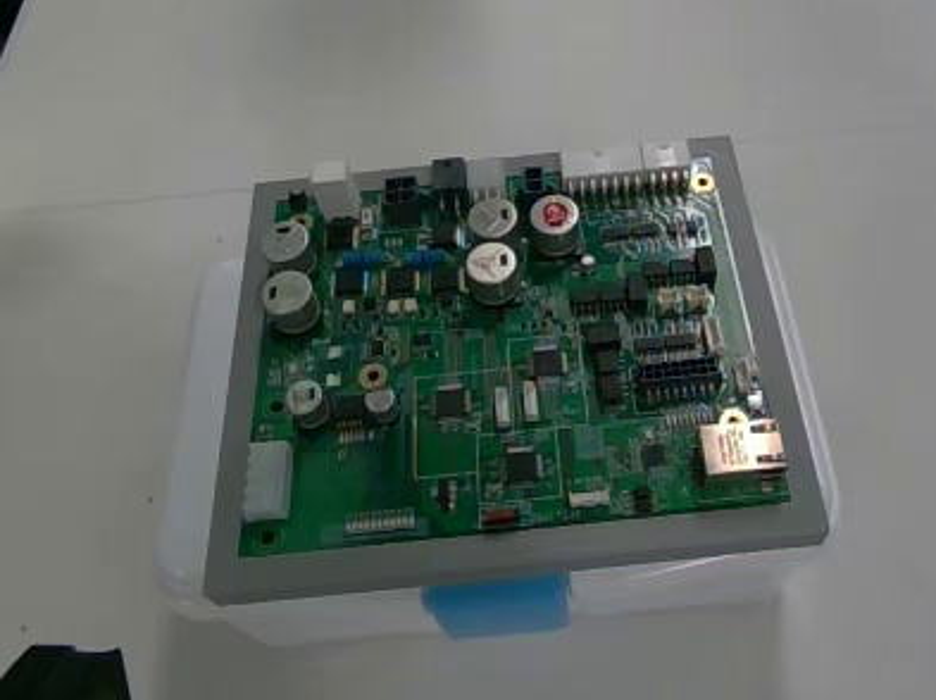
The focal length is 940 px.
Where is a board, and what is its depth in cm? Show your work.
Pixel: (637, 370)
Endpoints: (258, 368), (749, 324)
Apparent size = √((749 - 258)² + (368 - 324)²) = 493 px
Real size ≈ 17.1 cm
Depth = focal length · real size / apparent size = 940 · 17.1 / 493 = 32.6 cm
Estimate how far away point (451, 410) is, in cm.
31.3
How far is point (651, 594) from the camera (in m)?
0.389
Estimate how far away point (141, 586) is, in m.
0.418
